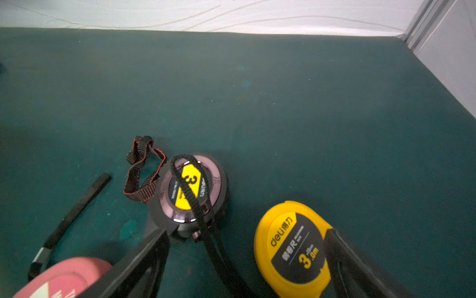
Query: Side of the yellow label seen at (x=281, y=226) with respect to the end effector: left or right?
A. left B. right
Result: B. right
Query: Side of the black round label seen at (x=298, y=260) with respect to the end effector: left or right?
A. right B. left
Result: A. right
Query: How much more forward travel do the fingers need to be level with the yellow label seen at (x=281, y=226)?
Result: 2.0 centimeters.
